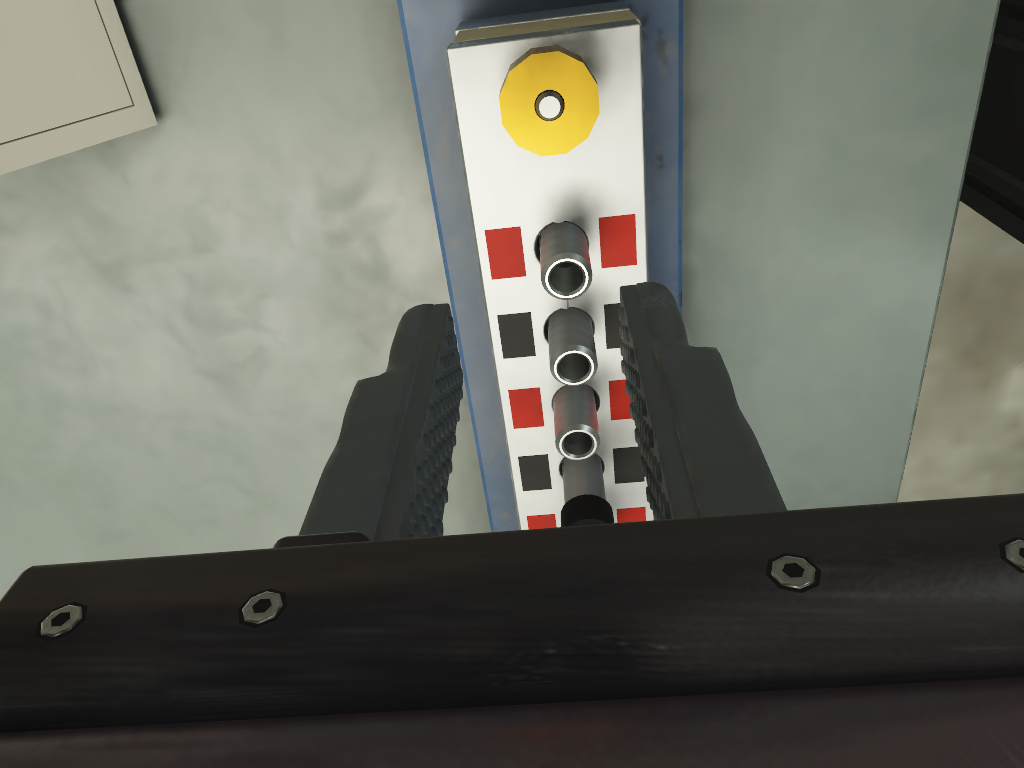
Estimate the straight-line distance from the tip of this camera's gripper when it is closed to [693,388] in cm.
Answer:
5.1

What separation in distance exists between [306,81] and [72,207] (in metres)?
0.122

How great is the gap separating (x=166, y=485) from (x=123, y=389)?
0.063 m

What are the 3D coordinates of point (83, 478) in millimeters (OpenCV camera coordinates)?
(-233, 51, 409)

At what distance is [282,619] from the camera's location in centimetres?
7.2

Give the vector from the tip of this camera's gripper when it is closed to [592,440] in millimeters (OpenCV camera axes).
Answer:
(23, 31, 102)

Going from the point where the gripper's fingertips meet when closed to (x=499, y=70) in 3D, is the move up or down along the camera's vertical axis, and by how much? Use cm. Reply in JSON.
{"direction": "up", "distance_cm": 8.3}

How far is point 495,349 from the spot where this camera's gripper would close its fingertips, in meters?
0.113

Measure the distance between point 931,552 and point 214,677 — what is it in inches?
2.59

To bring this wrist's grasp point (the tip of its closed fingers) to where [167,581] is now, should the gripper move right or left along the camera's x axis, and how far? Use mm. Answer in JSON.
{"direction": "left", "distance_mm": 41}

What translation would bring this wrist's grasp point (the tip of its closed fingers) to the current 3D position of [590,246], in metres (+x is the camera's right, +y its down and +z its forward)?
(0.021, -0.036, 0.090)

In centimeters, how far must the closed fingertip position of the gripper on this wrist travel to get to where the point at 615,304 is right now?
10.7

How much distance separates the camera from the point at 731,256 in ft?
1.094

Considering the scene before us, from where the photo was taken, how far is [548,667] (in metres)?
0.064

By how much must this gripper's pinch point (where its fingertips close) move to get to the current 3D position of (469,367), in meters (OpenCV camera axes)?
(-0.025, 0.003, 0.180)

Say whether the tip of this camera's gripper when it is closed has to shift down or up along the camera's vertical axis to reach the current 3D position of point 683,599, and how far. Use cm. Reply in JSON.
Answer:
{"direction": "down", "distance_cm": 3.0}

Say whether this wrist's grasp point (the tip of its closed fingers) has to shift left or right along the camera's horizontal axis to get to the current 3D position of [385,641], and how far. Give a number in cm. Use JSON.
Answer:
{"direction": "left", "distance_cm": 1.7}

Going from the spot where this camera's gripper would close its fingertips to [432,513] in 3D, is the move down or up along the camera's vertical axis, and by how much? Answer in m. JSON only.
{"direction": "down", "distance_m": 0.031}

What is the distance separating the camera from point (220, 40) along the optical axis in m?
0.290

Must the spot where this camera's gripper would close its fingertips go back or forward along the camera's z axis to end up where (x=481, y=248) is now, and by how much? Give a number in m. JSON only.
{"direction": "forward", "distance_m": 0.091}
